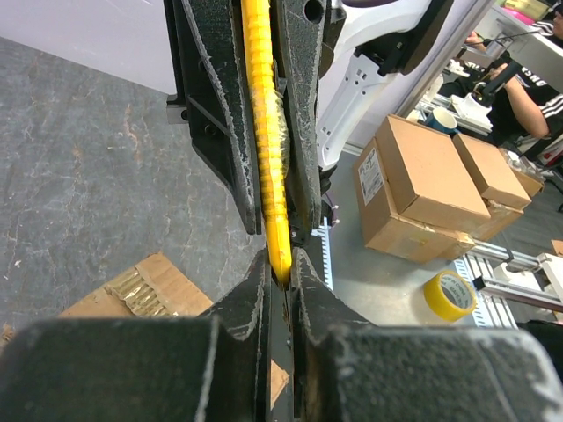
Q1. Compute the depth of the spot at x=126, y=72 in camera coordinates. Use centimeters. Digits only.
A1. 82

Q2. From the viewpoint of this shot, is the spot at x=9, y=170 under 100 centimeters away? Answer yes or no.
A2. Yes.

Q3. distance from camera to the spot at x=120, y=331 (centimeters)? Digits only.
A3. 3

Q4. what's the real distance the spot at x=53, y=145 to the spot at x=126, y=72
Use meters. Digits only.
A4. 0.30

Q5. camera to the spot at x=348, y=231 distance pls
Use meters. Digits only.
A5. 0.75

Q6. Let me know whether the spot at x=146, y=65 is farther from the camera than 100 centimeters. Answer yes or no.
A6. No.

